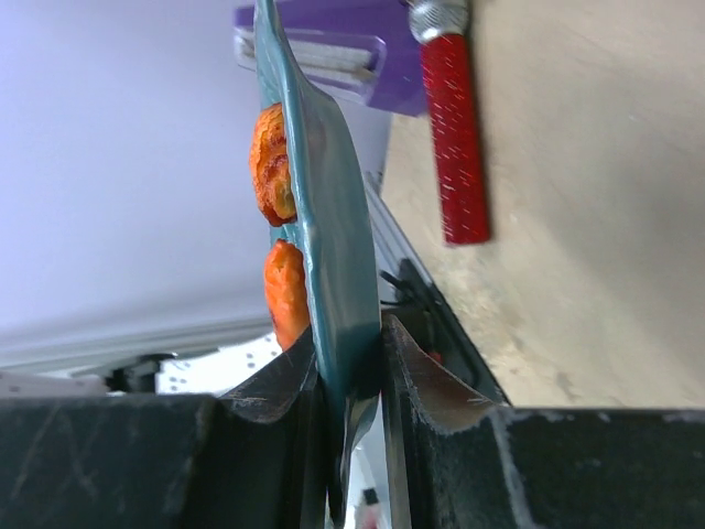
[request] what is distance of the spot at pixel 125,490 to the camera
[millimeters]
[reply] 30 millimeters.
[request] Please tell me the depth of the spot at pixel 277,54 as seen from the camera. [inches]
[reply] 4.1 inches.
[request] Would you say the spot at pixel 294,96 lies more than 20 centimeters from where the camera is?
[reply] No.
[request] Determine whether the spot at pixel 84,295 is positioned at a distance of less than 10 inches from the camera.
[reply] No.
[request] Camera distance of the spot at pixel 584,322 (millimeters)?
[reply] 296 millimeters.
